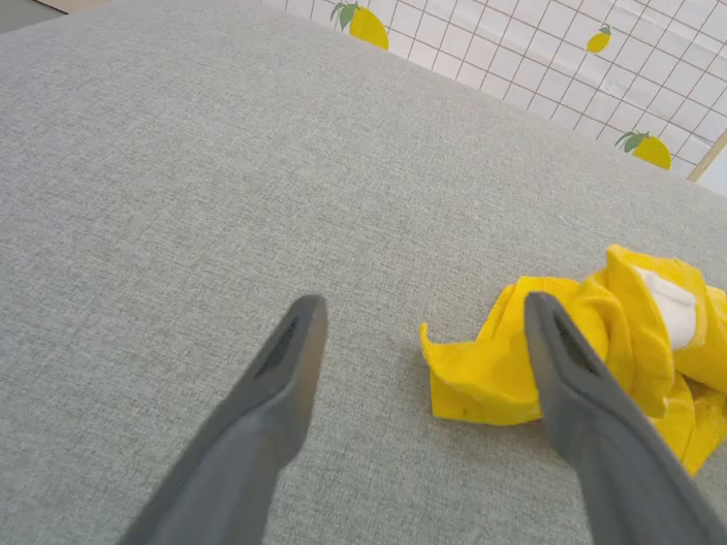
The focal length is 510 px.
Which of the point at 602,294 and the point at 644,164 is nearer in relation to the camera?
the point at 602,294

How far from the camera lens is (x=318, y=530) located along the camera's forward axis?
0.516 feet

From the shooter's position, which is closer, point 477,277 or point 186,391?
point 186,391

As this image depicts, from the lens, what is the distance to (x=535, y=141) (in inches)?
14.99

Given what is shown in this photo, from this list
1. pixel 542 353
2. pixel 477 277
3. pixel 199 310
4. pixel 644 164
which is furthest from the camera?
pixel 644 164

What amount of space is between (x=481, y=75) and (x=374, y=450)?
34.60 inches

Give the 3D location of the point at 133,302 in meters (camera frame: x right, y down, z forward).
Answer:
(-0.084, 0.011, 0.193)

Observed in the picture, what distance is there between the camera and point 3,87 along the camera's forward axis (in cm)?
26.8

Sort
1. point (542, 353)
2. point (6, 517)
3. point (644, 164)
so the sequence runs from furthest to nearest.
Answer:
point (644, 164)
point (6, 517)
point (542, 353)

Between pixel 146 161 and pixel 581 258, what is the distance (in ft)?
0.756

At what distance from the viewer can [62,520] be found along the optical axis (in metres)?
0.146

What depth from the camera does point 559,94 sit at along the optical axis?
0.893 meters

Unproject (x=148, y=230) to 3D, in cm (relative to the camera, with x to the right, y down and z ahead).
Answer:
(-8.9, -1.8, 21.6)

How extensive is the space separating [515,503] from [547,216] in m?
0.177

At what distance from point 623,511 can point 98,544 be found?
0.470 feet

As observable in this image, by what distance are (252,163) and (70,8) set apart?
3.513 ft

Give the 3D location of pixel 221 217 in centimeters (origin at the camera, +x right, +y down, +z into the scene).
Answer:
(-6.2, -2.5, 23.0)

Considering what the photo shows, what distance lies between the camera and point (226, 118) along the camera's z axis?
0.943 feet

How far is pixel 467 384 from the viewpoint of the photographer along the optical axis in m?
0.170

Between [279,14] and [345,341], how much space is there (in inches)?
14.37

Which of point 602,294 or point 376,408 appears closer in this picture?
point 602,294

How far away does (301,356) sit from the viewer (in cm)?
9.1

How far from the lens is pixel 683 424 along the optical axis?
0.615ft
